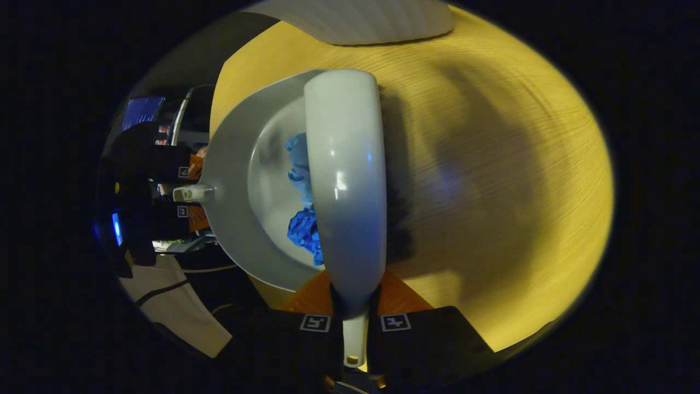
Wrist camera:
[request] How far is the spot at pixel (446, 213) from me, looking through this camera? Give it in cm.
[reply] 11
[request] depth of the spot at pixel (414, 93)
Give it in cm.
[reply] 10
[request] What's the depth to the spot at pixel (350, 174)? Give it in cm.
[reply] 8
